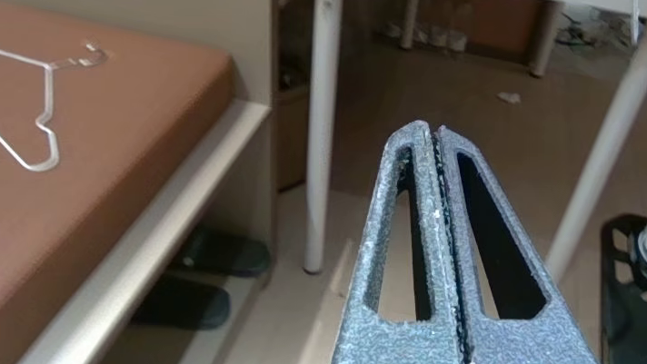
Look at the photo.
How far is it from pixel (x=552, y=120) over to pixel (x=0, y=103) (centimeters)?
146.4
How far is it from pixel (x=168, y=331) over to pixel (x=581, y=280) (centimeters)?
84.9
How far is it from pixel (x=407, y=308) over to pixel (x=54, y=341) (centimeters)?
73.0
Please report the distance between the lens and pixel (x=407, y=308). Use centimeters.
119.5
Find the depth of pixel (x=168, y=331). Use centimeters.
105.1
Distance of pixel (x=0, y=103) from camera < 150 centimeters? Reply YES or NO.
YES
